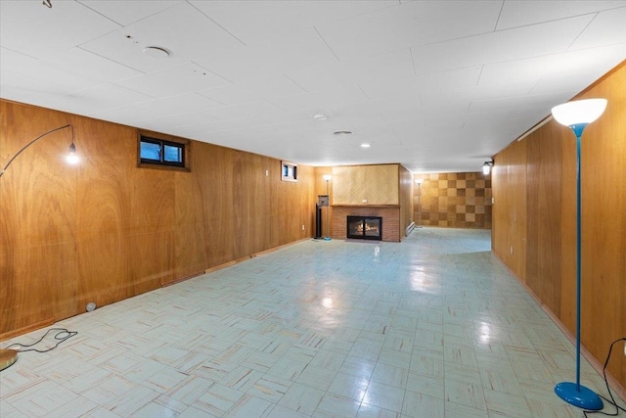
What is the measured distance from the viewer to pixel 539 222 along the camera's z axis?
3674mm

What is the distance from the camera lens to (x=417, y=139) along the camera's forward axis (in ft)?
16.1

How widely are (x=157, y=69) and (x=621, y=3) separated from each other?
2.85m

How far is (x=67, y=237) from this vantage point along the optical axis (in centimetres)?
338

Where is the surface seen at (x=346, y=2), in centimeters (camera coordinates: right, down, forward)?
(17, -103, 142)

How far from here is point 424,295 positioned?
162 inches

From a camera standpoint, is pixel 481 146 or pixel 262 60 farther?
pixel 481 146

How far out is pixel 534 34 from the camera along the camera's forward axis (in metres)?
1.69

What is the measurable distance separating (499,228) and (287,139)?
5074 mm

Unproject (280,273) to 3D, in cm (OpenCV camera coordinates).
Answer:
(-62, 122, 533)

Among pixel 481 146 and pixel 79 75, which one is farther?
pixel 481 146

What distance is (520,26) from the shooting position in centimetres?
162

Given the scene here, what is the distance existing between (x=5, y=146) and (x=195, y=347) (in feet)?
9.30

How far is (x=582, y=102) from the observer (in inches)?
74.9

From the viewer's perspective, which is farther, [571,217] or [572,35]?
[571,217]

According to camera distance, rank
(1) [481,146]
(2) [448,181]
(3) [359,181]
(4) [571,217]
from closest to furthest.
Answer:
(4) [571,217]
(1) [481,146]
(3) [359,181]
(2) [448,181]

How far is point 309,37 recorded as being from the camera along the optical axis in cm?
175

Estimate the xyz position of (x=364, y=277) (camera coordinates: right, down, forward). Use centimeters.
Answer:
(91, 122, 503)

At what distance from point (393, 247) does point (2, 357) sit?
744cm

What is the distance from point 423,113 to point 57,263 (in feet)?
15.2

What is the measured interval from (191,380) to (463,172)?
41.2ft

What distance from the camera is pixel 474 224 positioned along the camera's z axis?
11805mm

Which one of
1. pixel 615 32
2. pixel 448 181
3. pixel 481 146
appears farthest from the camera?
pixel 448 181
